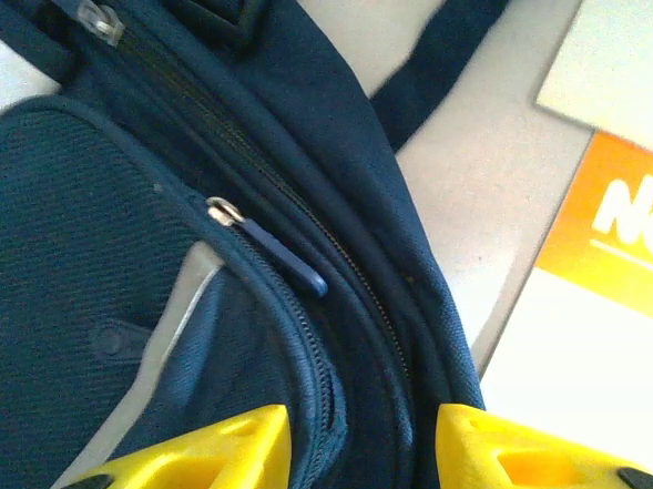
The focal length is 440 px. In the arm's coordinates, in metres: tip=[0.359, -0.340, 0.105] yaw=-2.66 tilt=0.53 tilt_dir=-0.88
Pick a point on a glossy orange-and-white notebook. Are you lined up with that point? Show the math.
Glossy orange-and-white notebook: pixel (633, 277)
Going straight down, the gripper lands at: (377, 390)
Offset right in the image ≈ 0.093 m
Offset up in the image ≈ 0.034 m
Image right, in the arm's axes = (cos(yaw), sin(yaw)) = (cos(-2.66), sin(-2.66)) = (-0.886, -0.463)
Image up, in the arm's axes = (-sin(yaw), cos(yaw)) = (0.463, -0.886)
Move = offset right × image right + offset up × image up = 0.093 × (-0.886, -0.463) + 0.034 × (0.463, -0.886) = (-0.067, -0.073) m
New position = tip + move = (0.359, -0.340) + (-0.067, -0.073) = (0.292, -0.413) m
Distance to move = √((-0.067)² + (-0.073)²) = 0.099 m
Lined up (within 0.02 m)? 0.099 ≥ 0.02, so no
